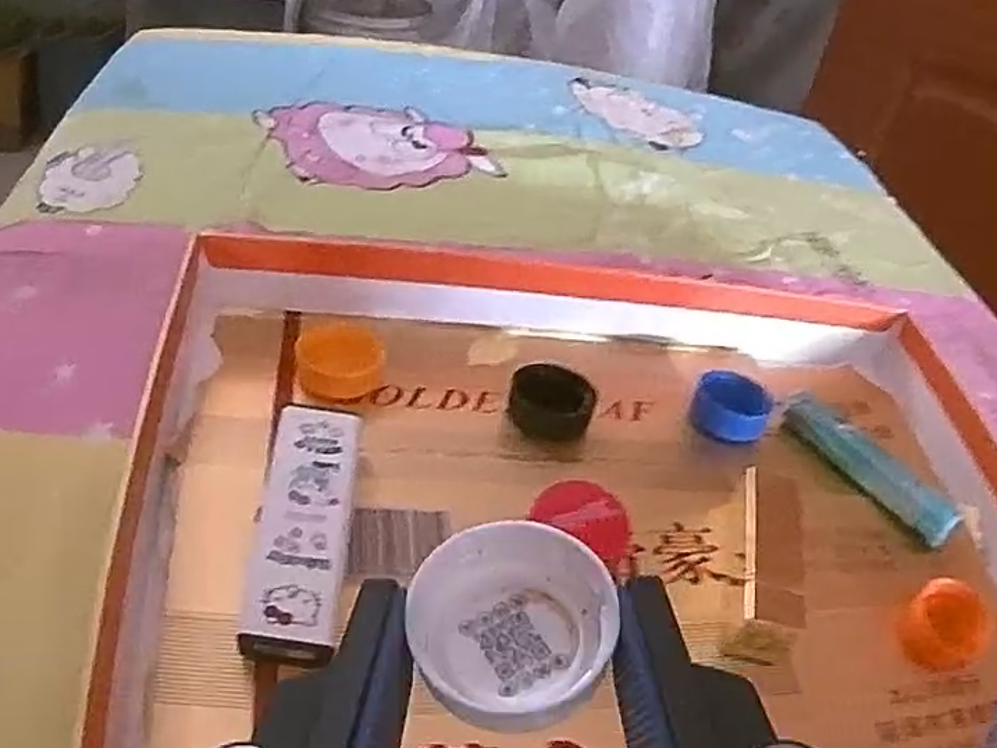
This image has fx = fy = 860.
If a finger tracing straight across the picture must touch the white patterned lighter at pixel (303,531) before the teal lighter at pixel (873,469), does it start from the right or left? Left.
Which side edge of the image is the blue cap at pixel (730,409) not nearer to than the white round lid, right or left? Left.
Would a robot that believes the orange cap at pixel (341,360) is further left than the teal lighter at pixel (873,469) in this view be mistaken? No.
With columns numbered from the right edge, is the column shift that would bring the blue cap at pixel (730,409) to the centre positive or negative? Positive.
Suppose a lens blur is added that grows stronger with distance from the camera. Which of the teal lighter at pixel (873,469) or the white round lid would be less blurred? The white round lid.
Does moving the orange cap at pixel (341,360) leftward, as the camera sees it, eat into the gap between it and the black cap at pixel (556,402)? No.
